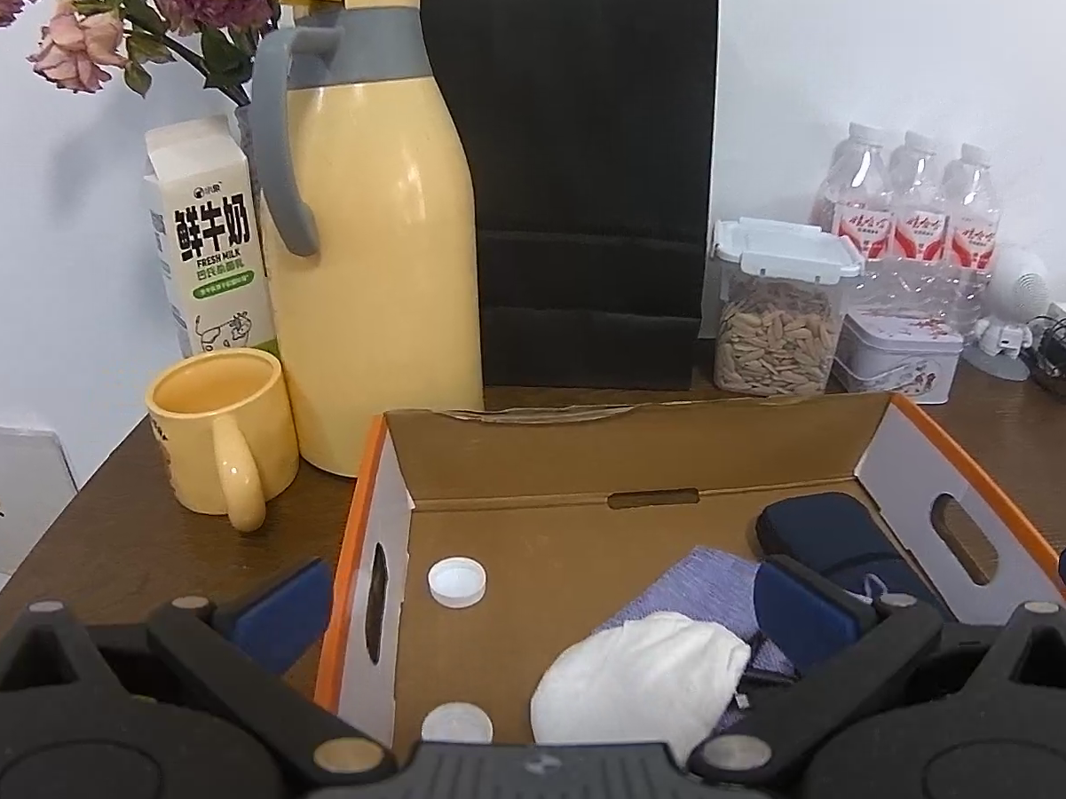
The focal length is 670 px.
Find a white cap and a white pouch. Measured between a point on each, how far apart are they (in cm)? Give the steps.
White cap: at (458, 581), depth ~ 33.5 cm
White pouch: at (660, 676), depth ~ 26.7 cm
Difference in the image plane ~ 9.8 cm
Depth difference = 33.5 - 26.7 = 6.8 cm
Distance = sqrt(difference in the image plane**2 + depth difference**2) = sqrt(9.8**2 + 6.8**2) = 11.9 cm
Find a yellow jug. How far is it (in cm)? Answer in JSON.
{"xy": [364, 176], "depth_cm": 34.3}
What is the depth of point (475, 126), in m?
0.469
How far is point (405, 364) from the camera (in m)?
0.401
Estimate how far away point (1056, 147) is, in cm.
51.7
